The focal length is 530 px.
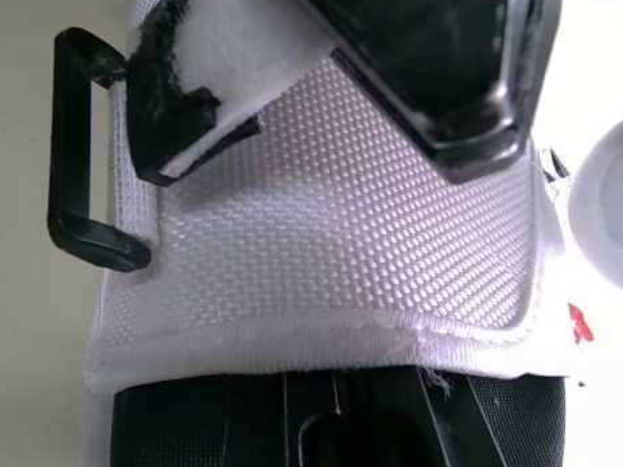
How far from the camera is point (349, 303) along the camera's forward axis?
0.07m

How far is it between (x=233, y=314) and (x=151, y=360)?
16mm

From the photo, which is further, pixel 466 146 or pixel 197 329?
pixel 197 329

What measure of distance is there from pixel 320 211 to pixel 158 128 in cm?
2.6

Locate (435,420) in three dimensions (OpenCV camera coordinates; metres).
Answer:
(0.015, 0.023, 0.064)

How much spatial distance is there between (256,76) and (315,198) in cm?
2.1

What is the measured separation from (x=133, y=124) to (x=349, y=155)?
0.03 metres

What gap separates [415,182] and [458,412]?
0.111ft

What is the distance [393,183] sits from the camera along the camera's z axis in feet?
0.26

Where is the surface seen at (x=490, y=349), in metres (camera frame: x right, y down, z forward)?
(0.024, 0.016, 0.072)

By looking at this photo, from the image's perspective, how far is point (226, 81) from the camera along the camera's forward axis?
0.06 meters

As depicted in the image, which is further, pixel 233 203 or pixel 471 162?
pixel 233 203

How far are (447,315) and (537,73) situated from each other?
0.04m

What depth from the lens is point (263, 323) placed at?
2.72 inches

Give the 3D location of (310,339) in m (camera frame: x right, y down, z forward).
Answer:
(0.000, 0.014, 0.067)

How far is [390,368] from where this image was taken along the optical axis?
0.07 m

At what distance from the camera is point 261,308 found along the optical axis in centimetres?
7.0

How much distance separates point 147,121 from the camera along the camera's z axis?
0.06m

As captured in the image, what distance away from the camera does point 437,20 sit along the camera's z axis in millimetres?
56

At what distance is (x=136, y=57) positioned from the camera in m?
0.06

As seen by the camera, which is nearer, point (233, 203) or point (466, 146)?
point (466, 146)
